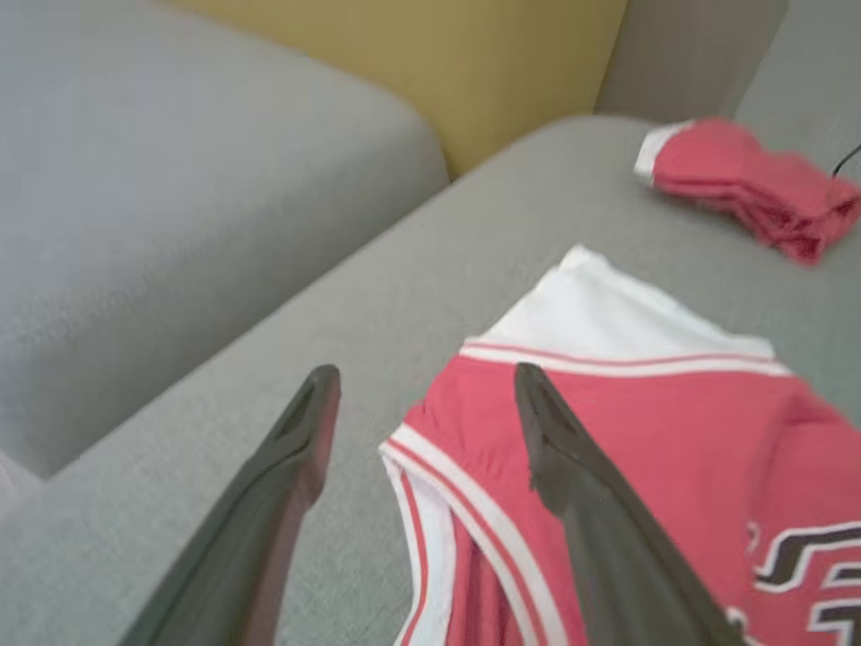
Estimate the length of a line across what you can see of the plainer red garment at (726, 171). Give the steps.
Actual size ≈ 16.5 cm
Edge pixels: (650, 132), (845, 233)
Size in the image = √((845 - 650)² + (233 - 132)²) = 220 px
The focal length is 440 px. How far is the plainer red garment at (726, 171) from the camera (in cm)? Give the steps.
Distance = focal length × actual size / size in the image = 440 × 16.5 / 220 = 33.0 cm
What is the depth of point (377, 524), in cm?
19.5
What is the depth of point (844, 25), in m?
0.655
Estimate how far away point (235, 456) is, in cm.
22.1
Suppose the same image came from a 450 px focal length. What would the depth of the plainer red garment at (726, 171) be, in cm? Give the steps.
Distance = focal length × actual size / size in the image = 450 × 16.5 / 220 = 33.8 cm
